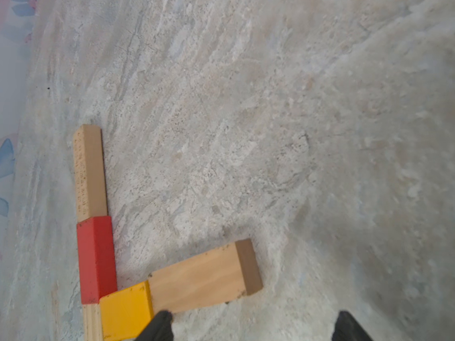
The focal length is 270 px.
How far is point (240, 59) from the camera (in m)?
0.154
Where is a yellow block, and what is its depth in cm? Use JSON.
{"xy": [126, 307], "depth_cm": 17.7}
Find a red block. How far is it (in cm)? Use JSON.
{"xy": [94, 230], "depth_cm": 20.9}
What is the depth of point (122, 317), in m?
0.179
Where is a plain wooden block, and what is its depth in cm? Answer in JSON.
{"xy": [217, 277], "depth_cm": 13.6}
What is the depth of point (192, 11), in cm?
18.0
